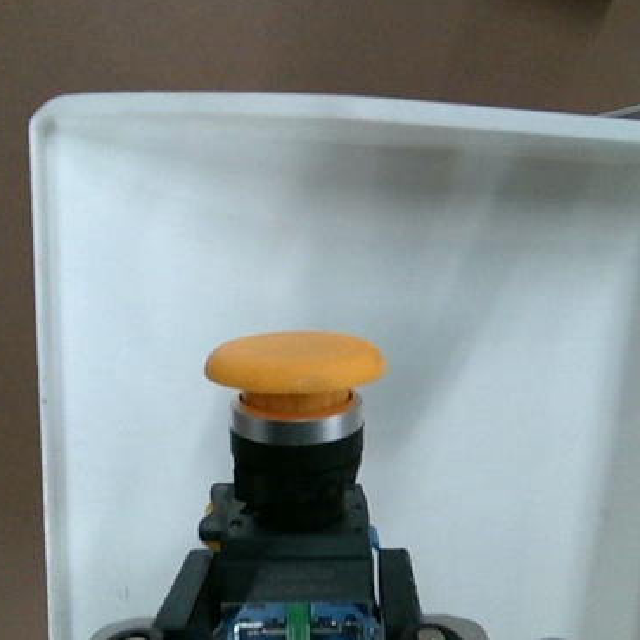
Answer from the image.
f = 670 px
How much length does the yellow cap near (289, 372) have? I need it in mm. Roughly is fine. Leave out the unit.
38
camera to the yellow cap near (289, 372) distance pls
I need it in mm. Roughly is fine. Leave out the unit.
142
